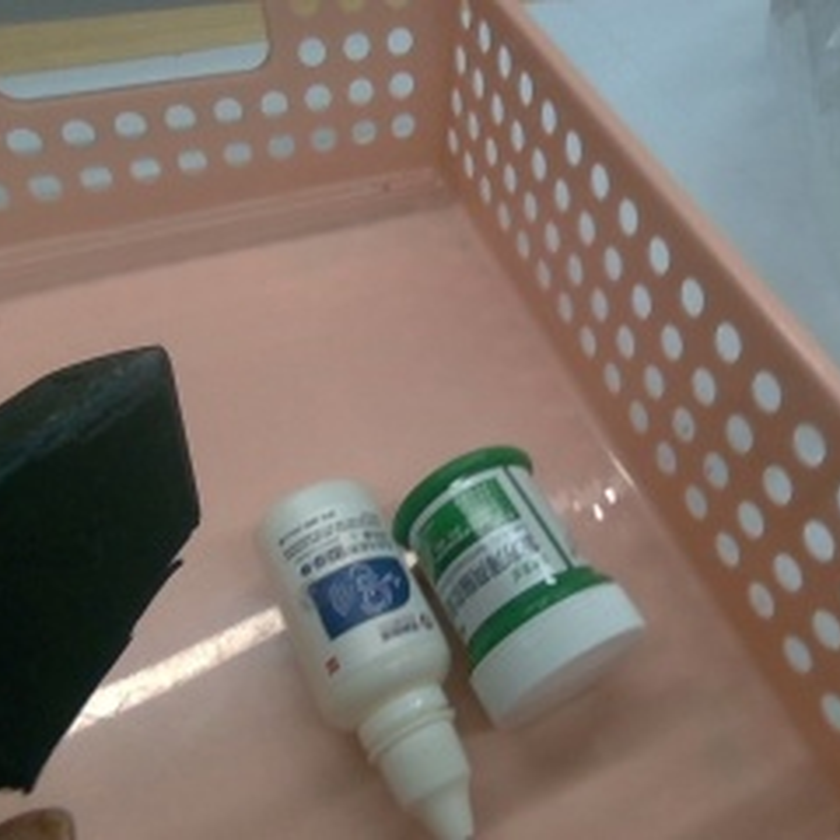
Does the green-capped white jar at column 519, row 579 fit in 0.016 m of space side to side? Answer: no
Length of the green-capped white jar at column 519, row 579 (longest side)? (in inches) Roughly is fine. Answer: approximately 2 in
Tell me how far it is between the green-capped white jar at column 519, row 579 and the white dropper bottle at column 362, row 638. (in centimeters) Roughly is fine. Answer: approximately 4 cm
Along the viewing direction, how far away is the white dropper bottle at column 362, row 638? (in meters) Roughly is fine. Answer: approximately 0.16 m
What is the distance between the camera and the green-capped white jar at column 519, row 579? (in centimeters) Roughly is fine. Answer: approximately 16 cm
